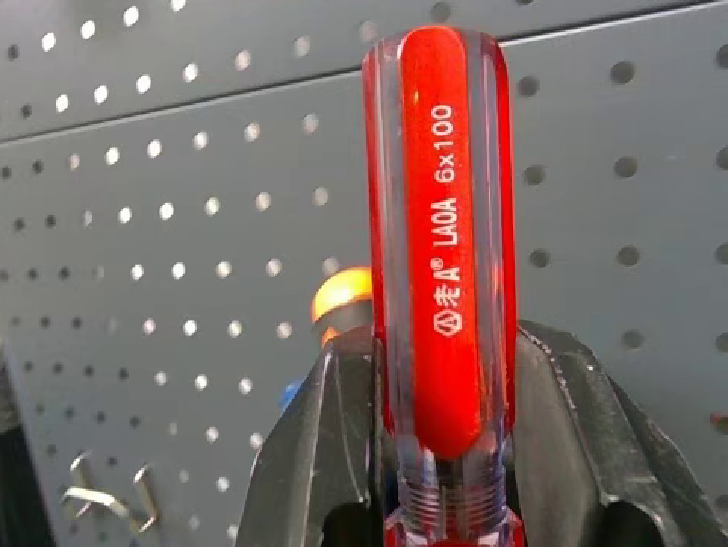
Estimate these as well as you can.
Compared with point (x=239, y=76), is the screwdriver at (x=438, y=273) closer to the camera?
yes
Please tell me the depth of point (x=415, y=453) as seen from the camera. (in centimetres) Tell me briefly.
In camera coordinates, point (x=415, y=453) has a depth of 8.5 cm.
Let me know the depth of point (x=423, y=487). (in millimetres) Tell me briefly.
The depth of point (x=423, y=487) is 86 mm.
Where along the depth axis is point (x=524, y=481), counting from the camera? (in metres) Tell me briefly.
Point (x=524, y=481) appears at a camera distance of 0.084 m.
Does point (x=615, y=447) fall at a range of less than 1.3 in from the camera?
no
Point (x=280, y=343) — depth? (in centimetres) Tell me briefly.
The camera sees point (x=280, y=343) at a depth of 22.2 cm.
